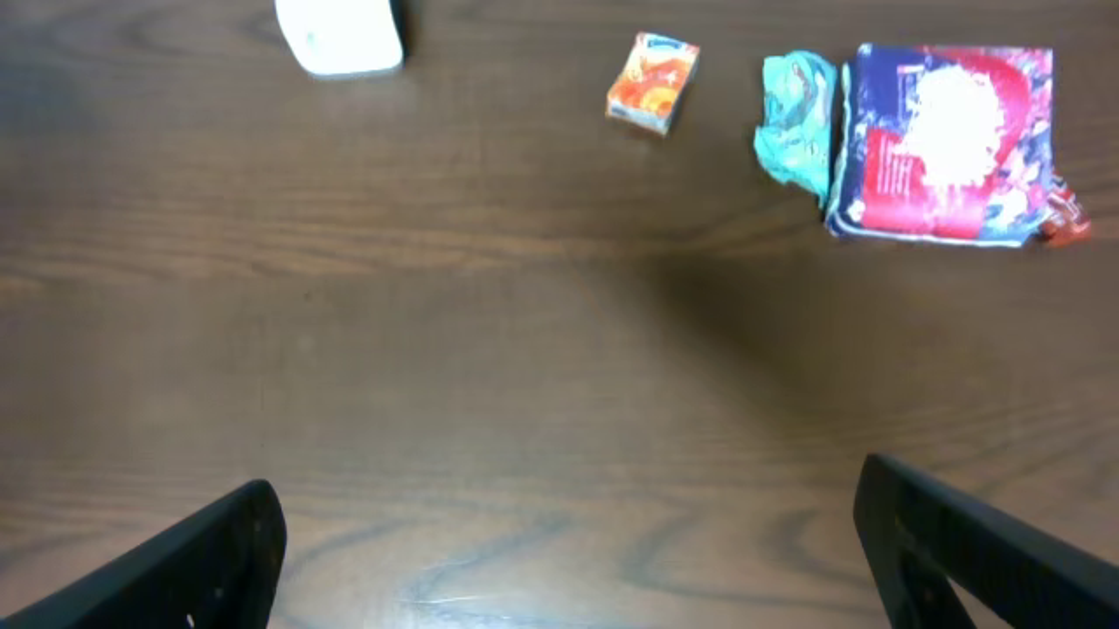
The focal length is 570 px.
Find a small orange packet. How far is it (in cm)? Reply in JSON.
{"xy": [642, 96], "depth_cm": 43.3}
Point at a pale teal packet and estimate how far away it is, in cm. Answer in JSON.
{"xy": [798, 76], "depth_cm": 41.8}
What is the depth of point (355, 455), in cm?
39.1
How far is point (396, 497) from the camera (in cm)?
38.1
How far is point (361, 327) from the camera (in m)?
0.420
